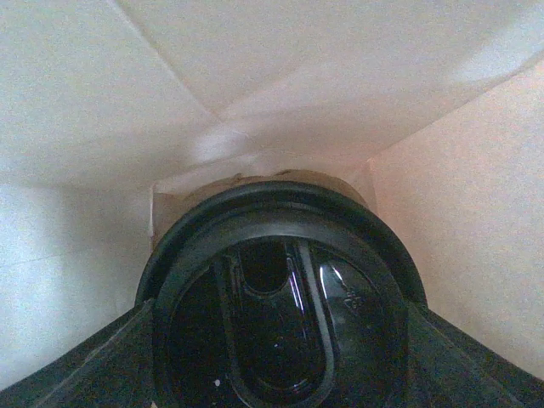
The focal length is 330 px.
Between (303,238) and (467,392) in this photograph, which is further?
(303,238)

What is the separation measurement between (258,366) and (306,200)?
1.83 inches

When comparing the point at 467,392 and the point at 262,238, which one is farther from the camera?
the point at 262,238

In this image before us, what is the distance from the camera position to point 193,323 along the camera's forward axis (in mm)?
89

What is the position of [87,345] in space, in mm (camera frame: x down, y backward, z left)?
(29, -68, 37)

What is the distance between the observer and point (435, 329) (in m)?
0.07

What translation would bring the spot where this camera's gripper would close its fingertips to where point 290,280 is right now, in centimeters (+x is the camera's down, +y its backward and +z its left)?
(-1.3, 0.7, -0.3)

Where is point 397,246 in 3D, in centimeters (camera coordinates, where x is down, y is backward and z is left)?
(1.2, -9.6, -3.7)

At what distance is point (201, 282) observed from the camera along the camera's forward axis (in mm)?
89

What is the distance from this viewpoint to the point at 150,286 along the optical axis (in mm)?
96

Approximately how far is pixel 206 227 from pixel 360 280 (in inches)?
1.73

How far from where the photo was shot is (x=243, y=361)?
0.09 metres

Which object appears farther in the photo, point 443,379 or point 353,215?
point 353,215

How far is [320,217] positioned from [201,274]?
0.115 ft

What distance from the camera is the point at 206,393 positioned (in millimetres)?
79

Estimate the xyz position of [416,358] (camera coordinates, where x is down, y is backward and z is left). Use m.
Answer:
(0.038, -0.082, -0.037)

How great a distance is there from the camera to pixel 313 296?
8.7cm

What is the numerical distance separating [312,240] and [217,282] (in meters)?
0.03

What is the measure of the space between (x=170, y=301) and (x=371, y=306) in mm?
53

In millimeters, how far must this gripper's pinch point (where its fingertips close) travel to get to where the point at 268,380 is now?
16

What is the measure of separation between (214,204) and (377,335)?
0.182 feet

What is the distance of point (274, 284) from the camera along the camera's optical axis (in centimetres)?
8.9

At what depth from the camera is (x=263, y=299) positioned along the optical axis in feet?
0.29
